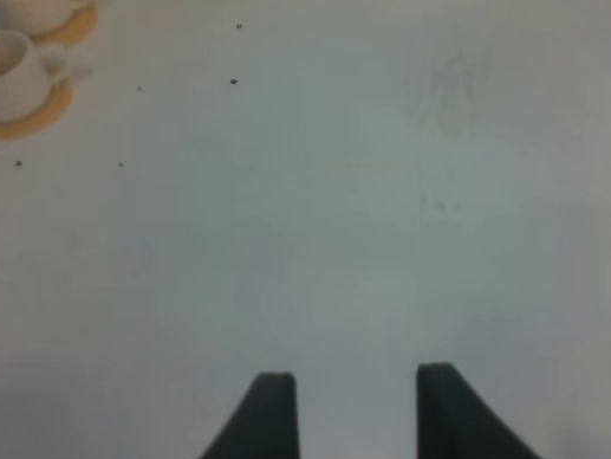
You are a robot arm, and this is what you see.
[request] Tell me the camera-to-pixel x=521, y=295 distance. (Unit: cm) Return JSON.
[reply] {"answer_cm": 28.9}
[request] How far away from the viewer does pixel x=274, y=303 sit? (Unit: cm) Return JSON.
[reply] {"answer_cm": 29.2}
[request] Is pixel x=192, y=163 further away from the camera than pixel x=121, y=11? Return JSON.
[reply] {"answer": false}
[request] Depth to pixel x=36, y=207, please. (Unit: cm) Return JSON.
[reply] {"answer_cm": 33.1}
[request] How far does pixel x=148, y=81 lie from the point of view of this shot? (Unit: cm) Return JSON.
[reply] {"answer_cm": 37.7}
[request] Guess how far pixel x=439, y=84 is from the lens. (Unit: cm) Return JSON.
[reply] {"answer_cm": 36.5}
